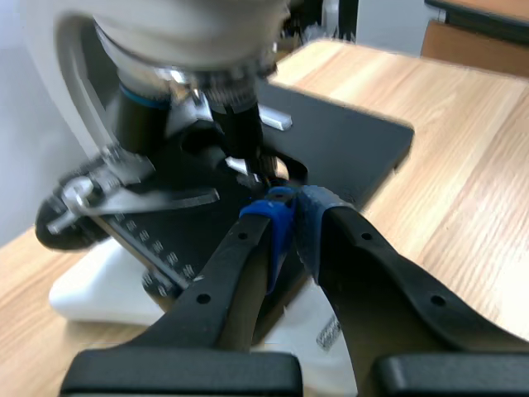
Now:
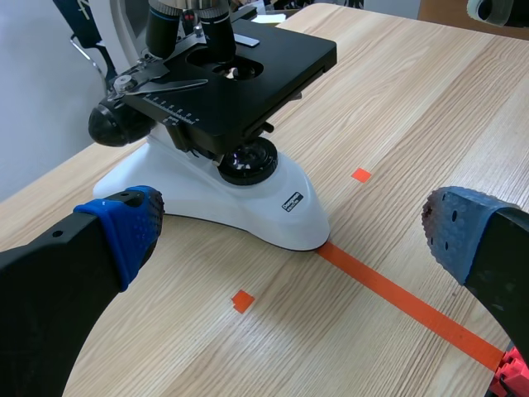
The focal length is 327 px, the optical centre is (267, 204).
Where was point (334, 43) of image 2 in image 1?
[411, 125]
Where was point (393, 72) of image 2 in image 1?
[420, 124]
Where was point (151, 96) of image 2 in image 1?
[125, 220]
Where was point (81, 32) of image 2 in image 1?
hidden
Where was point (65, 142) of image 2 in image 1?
[39, 181]
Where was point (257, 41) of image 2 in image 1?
[289, 121]
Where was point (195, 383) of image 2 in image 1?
out of view
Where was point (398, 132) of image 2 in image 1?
[442, 204]
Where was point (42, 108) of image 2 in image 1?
[13, 145]
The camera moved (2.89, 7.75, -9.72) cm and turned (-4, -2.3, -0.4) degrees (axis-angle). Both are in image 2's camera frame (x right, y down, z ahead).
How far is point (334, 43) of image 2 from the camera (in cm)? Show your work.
Match in image 1: (411, 125)
Lens distortion: small
Corrected for the turn = (411, 125) rotated by (4, 2.3, 0.4) degrees = (431, 100)
Parallax in x = 431 - 334 = 97 px
Pixels from centre = 431 - 267 = 164 px
Depth = (focal length * move right - pixels from centre * move ahead) / parallax = (327 * 2.89 - 164 * (-9.72)) / 97 = (945.03 - (-1594.08)) / 97 = 2539.11 / 97 = 26.2 cm
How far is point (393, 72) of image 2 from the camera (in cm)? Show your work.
Match in image 1: (420, 124)
Lens distortion: small
Corrected for the turn = (420, 124) rotated by (4, 2.3, 0.4) degrees = (440, 99)
Parallax in x = 440 - 393 = 47 px
Pixels from centre = 440 - 267 = 173 px
Depth = (focal length * move right - pixels from centre * move ahead) / parallax = (327 * 2.89 - 173 * (-9.72)) / 47 = (945.03 - (-1681.56)) / 47 = 2626.59 / 47 = 55.9 cm
